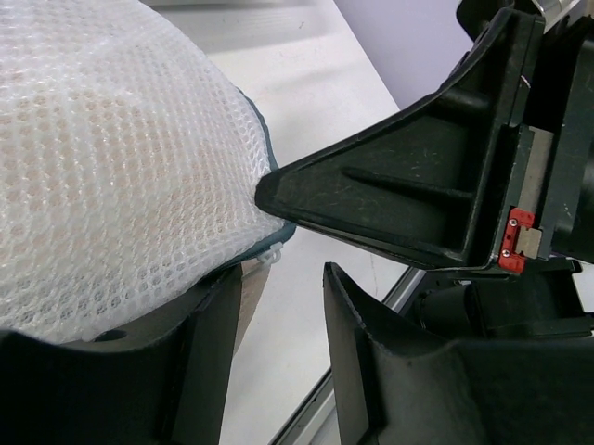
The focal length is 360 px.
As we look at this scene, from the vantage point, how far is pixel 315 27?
1.640ft

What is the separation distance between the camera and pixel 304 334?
314 mm

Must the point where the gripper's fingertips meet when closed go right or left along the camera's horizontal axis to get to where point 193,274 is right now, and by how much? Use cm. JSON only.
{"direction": "left", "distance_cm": 2.7}

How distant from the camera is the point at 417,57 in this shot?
56.5 cm

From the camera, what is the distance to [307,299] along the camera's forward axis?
32.9 centimetres

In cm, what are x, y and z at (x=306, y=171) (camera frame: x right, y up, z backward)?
(0.4, 2.0, -14.0)

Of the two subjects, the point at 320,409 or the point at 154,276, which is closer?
the point at 154,276

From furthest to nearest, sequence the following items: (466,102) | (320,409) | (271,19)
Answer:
(271,19), (320,409), (466,102)

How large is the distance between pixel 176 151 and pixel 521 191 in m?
0.112

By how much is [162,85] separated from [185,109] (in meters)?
0.011

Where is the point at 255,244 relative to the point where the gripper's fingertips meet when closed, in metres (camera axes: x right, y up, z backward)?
(-0.009, 0.010, 0.013)

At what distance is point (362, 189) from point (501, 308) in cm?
24.9

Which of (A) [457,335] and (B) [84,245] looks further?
(A) [457,335]

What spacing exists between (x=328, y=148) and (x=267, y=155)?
0.088 feet

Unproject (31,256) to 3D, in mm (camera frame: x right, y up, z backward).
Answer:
(-65, -8, -88)

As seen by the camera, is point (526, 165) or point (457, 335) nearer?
point (526, 165)

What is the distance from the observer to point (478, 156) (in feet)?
0.431

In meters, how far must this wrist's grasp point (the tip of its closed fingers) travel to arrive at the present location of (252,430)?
0.171

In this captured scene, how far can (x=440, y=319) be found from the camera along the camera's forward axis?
37.3cm

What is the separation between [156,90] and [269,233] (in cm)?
6.4

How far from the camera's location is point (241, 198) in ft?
0.450

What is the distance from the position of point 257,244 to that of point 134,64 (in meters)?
0.076

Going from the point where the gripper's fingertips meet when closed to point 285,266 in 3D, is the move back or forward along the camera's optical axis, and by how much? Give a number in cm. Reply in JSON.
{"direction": "forward", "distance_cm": 17.6}

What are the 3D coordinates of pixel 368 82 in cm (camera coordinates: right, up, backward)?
(10.7, 21.1, -53.6)

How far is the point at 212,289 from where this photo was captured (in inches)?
4.27

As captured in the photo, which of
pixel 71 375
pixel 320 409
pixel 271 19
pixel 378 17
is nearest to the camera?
pixel 71 375

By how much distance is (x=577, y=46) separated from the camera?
0.394 feet
